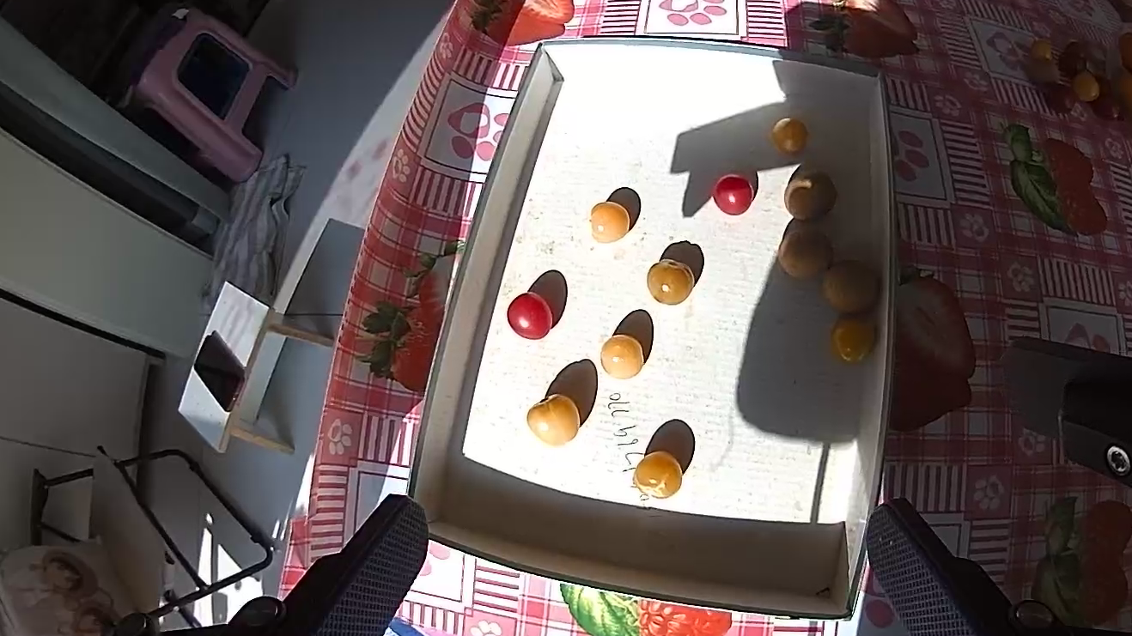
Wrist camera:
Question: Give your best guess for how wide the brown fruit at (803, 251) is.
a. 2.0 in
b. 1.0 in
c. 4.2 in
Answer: b.

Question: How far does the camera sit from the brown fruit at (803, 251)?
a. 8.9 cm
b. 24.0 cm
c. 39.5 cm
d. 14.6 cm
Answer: b.

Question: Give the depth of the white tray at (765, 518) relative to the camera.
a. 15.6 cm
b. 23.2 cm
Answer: b.

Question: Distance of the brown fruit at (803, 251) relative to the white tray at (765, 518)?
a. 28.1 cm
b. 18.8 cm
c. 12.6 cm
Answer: c.

